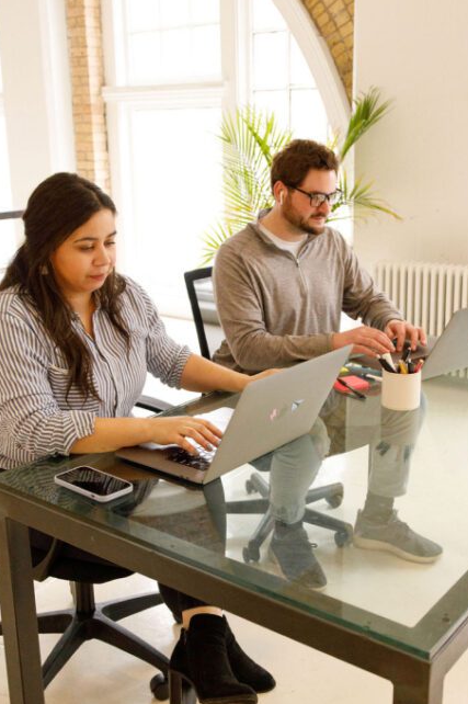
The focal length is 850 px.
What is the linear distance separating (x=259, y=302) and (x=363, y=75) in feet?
7.65

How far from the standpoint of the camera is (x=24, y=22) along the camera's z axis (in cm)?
666

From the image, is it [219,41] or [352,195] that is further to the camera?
[219,41]

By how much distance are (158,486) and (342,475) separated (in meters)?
0.36

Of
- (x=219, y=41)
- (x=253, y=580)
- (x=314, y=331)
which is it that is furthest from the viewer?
(x=219, y=41)

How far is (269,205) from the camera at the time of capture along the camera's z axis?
481 centimetres

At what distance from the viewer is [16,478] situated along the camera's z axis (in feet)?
5.37

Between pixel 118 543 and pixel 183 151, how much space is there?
5.36 metres

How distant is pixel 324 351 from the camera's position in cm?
254

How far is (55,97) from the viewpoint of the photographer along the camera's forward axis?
666 cm

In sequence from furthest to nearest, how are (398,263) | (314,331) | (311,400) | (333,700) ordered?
(398,263) → (314,331) → (333,700) → (311,400)

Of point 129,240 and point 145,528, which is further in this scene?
point 129,240

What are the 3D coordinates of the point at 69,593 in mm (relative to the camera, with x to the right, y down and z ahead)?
(-518, 761, 2665)

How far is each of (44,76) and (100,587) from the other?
4.95m

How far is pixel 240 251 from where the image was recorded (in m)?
2.72

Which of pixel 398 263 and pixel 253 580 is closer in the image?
pixel 253 580

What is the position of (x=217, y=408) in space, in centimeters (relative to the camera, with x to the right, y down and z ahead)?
(-4, 14, 205)

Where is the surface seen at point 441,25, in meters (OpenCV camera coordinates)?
(1.02, -1.60, 4.23)

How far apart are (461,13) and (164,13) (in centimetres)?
280

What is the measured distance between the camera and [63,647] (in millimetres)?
2188

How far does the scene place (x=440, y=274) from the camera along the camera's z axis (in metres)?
4.38

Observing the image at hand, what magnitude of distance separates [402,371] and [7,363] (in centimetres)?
91

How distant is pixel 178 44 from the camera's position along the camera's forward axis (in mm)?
6273
